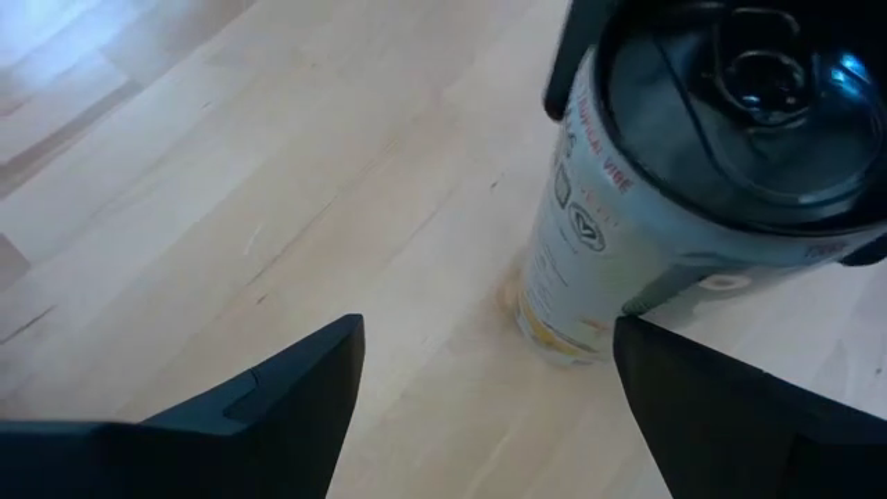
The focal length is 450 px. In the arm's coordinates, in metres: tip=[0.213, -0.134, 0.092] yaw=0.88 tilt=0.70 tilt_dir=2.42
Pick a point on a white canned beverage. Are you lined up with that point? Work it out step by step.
White canned beverage: at (710, 191)
Going straight down, the gripper lands at: (465, 373)
Error right in the picture ≈ 0.033 m
Error up in the picture ≈ 0.015 m
Picture right, in the arm's axes = (cos(yaw), sin(yaw)) = (cos(0.88), sin(0.88)) = (0.637, 0.771)
Picture up, in the arm's axes = (-sin(yaw), cos(yaw)) = (-0.771, 0.637)
Move = error right × picture right + error up × picture up = 0.033 × (0.637, 0.771) + 0.015 × (-0.771, 0.637) = (0.009, 0.035) m
Target = tip + move = (0.213, -0.134) + (0.009, 0.035) = (0.222, -0.099) m
Distance to move = √(0.009² + 0.035²) = 0.036 m
Lined up (within 0.02 m)? 0.036 ≥ 0.02, so no
